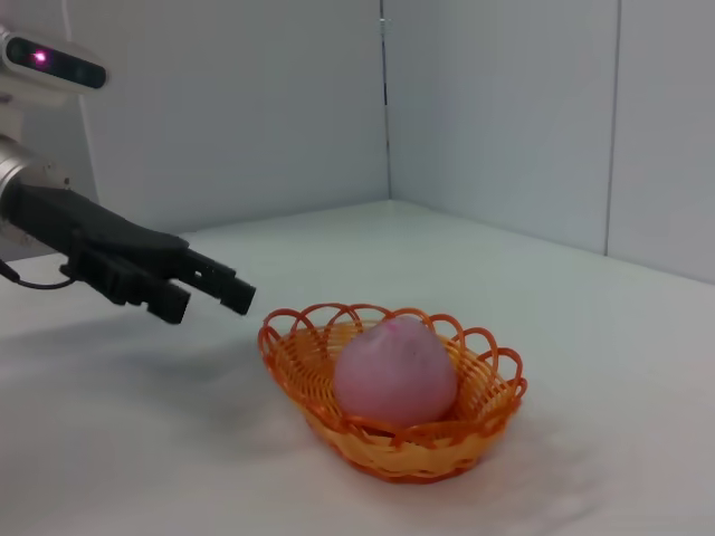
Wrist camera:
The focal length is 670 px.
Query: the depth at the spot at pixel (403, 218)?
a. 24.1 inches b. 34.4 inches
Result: b
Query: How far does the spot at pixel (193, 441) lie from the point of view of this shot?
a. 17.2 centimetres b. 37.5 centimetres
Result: b
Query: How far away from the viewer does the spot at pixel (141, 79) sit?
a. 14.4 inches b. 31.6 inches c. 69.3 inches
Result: b
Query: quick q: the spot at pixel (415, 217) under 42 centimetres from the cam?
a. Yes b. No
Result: b
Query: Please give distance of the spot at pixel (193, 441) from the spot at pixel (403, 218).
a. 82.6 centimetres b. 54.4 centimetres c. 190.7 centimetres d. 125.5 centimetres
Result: b
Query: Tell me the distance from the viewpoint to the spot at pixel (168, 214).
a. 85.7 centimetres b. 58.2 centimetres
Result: a
